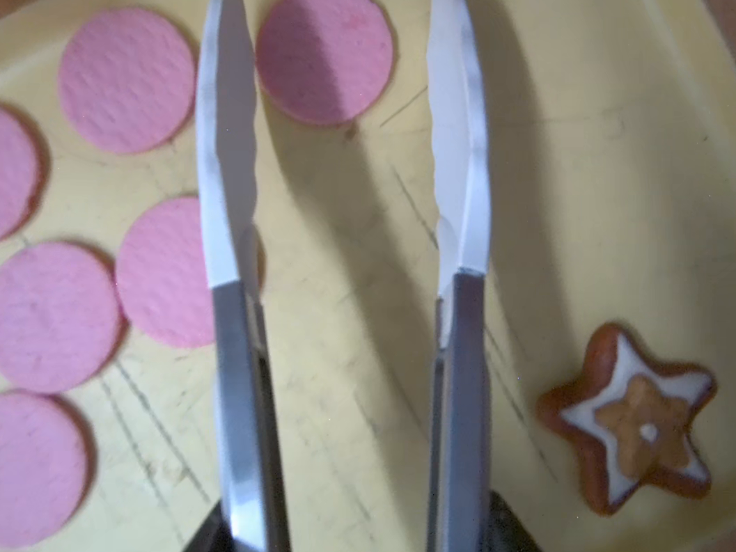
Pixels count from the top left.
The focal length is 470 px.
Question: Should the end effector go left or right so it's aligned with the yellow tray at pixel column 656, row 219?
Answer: right

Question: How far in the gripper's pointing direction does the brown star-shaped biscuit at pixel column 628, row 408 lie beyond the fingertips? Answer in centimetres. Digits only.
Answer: 3.8

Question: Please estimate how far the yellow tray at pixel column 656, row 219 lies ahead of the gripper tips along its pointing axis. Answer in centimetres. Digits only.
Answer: 7.4

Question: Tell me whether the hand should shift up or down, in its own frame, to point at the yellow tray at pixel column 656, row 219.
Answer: up

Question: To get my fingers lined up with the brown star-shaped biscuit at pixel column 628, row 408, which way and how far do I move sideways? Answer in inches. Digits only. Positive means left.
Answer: -3.1

